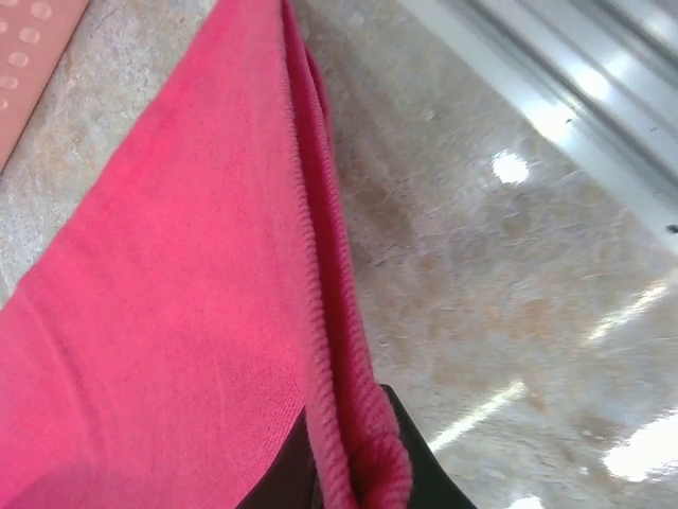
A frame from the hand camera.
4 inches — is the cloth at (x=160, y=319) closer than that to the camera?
Nope
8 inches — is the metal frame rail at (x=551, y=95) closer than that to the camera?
Yep
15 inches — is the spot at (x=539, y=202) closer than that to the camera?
Yep
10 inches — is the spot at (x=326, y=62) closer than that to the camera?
Yep
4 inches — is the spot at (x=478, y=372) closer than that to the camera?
Nope
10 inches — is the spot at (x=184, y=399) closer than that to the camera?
Yep
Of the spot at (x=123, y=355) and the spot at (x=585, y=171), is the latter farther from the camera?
Nope
